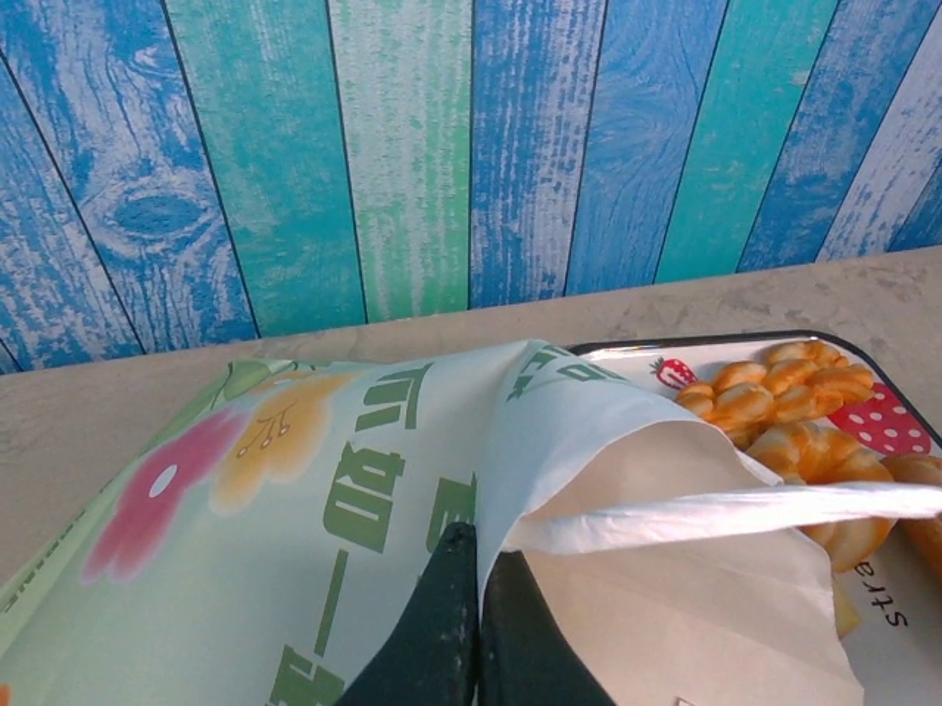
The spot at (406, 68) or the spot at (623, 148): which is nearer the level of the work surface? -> spot at (623, 148)
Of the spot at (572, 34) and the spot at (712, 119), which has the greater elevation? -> spot at (572, 34)
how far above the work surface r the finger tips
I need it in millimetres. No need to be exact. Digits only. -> 241
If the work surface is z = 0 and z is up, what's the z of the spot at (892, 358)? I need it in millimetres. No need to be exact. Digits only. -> 0
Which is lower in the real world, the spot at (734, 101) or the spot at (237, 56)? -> spot at (734, 101)
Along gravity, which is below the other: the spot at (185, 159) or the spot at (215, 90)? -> spot at (185, 159)
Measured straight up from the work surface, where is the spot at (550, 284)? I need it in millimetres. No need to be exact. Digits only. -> 0
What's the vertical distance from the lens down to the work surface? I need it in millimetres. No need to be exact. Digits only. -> 331
